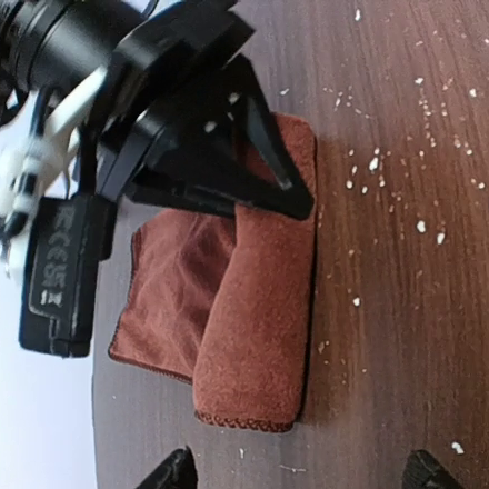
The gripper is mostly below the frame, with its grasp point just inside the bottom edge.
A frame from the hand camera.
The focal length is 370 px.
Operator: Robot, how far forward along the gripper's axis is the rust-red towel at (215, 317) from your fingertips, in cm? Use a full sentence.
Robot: The fingertips would draw even with the rust-red towel at (215, 317) after a forward move of 7.7 cm.
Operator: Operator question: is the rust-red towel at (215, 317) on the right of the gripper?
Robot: Nope.
